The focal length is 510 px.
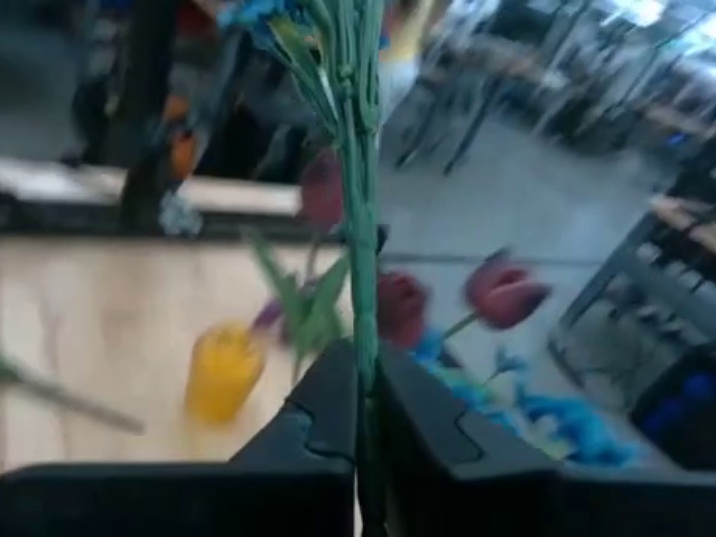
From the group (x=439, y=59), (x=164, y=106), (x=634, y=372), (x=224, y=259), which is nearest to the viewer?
(x=164, y=106)

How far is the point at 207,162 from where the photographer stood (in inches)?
98.43

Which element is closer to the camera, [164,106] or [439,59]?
[164,106]

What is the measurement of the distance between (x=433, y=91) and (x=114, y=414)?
4046 millimetres

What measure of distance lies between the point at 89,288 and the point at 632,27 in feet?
16.655

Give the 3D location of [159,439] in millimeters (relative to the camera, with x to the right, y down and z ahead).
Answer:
(-191, 164, 467)

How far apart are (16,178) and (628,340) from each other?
296.5 cm

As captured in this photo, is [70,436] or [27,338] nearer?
[70,436]

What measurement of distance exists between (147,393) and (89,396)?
0.180 feet

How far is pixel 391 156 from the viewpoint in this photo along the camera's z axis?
4147 mm

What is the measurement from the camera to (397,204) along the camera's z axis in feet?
11.357

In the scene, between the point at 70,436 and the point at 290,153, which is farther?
the point at 290,153

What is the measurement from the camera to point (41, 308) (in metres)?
0.528

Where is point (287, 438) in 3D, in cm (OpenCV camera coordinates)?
(-0.9, 2.1, 6.2)

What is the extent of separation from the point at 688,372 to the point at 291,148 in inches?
80.10

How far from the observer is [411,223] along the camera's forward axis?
3.316 metres

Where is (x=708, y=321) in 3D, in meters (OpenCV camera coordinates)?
(1.656, 0.251, 2.503)

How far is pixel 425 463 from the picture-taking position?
6.6cm

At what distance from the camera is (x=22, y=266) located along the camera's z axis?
1.849ft

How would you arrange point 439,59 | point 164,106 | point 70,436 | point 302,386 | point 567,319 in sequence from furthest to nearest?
point 439,59 → point 567,319 → point 164,106 → point 70,436 → point 302,386

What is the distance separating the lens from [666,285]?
266.0 centimetres

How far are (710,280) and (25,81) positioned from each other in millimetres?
3700

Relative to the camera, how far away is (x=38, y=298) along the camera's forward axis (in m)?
0.537
